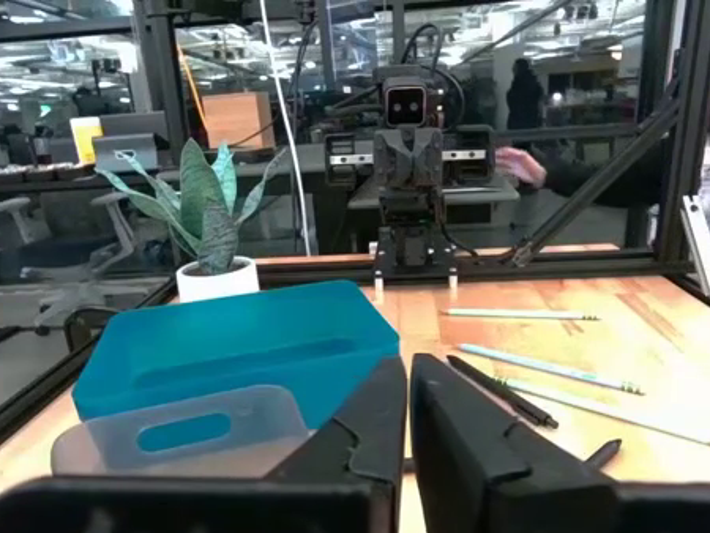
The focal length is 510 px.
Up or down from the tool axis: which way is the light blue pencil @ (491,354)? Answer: down
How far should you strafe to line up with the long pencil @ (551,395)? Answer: 6.2 inches right
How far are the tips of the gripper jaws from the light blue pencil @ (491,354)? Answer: 17.3 inches
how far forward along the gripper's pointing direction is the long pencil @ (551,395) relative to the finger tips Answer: 11.6 inches
